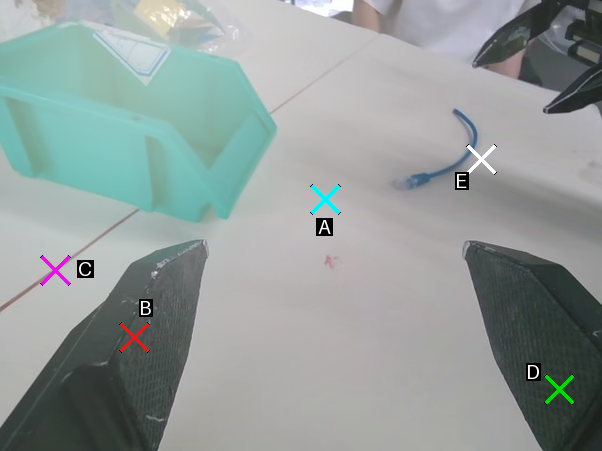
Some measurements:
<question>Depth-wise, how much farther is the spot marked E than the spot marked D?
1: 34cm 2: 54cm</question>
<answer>1: 34cm</answer>
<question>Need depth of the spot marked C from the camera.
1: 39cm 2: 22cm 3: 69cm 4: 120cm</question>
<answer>2: 22cm</answer>
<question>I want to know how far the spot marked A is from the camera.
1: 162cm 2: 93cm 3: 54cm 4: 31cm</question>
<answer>4: 31cm</answer>
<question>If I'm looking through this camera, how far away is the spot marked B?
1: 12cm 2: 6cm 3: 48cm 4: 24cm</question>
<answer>2: 6cm</answer>
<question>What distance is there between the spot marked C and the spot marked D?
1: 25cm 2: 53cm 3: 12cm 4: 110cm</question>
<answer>1: 25cm</answer>
